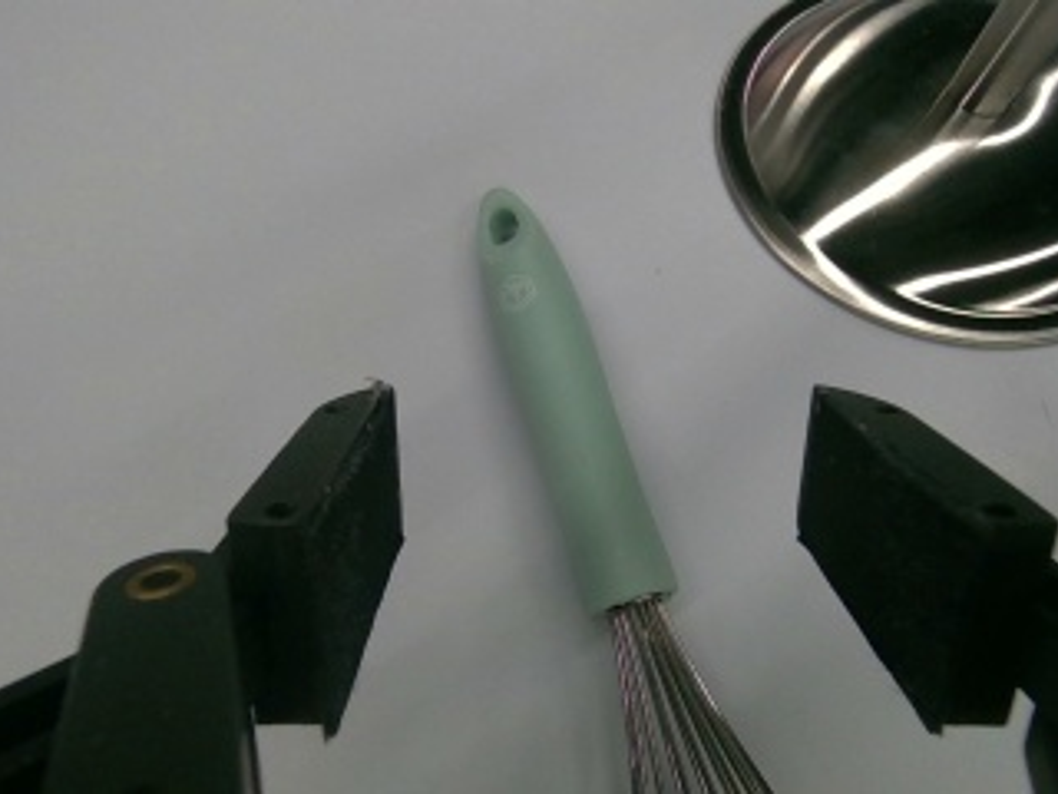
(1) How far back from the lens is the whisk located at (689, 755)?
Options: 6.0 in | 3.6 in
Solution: 6.0 in
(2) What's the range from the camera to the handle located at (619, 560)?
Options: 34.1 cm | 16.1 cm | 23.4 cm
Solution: 16.1 cm
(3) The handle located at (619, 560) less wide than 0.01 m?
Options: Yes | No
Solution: No
